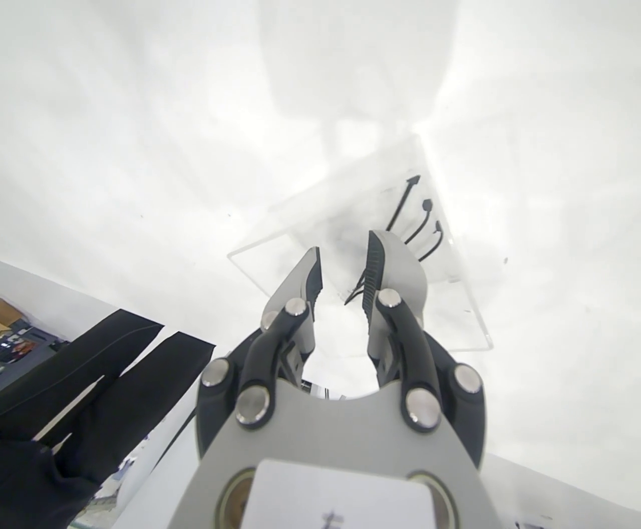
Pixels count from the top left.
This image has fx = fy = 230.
- Compute the depth of point (537, 80) in camera coordinates.
(A) 7.5 centimetres
(B) 5.1 centimetres
- A
- Taking 30 centimetres as the threshold, is point (601, 312) beyond it from the camera?
(A) No
(B) Yes
- A
- What's the distance between point (601, 312) and point (537, 80)?
(A) 4.0 centimetres
(B) 13.1 centimetres
(C) 2.2 centimetres
(D) 7.3 centimetres
- B
- If you measured from the camera, how much farther would point (549, 371) be than point (515, 40)?
(A) 9.7 centimetres
(B) 6.3 centimetres
- A
